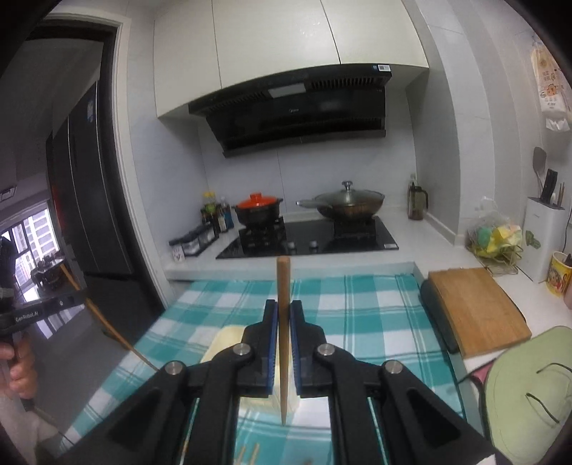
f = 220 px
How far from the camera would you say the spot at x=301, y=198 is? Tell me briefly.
The spot at x=301, y=198 sits 49.1 inches from the camera.

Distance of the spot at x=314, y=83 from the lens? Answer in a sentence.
The range from the camera to the spot at x=314, y=83 is 28.1 inches.

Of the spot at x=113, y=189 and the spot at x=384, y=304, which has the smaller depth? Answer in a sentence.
Comparing how far the spot at x=113, y=189 and the spot at x=384, y=304 are from the camera, the nearer is the spot at x=384, y=304.

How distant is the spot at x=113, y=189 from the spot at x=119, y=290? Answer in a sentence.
The distance of the spot at x=119, y=290 from the spot at x=113, y=189 is about 24.5 inches.

